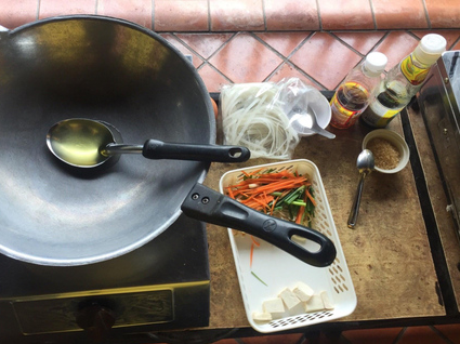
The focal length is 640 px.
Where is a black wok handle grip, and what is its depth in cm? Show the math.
Pixel: (257, 225)
Edges: (187, 196), (334, 256)
Span in pixels = √((334 − 187)² + (256 − 196)²) = 159 px
Physical span ≈ 19.9 cm
Distance from the camera = focal length × physical span ÷ span in pixels = 640 × 19.9 ÷ 159 = 80.1 cm
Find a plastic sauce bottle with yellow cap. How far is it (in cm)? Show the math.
Pixel: (403, 81)
Edges: (368, 124), (441, 36)
Span in pixels = √((441 − 368)² + (124 − 36)²) = 114 px
Physical span ≈ 18.8 cm
Distance from the camera = focal length × physical span ÷ span in pixels = 640 × 18.8 ÷ 114 = 105.5 cm
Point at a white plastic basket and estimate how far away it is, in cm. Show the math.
Pixel: (291, 266)
Edges: (270, 164), (304, 325)
Span in pixels = √((304 − 270)² + (325 − 164)²) = 165 px
Physical span ≈ 26.6 cm
Distance from the camera = focal length × physical span ÷ span in pixels = 640 × 26.6 ÷ 165 = 103.2 cm
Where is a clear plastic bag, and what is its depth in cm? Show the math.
Pixel: (263, 116)
Edges: (222, 122), (306, 108)
Span in pixels = √((306 − 222)² + (122 − 108)²) = 85 px
Physical span ≈ 14.7 cm
Distance from the camera = focal length × physical span ÷ span in pixels = 640 × 14.7 ÷ 85 = 110.7 cm
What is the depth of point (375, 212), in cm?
107.6
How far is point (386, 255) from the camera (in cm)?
105.2
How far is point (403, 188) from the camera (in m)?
1.092
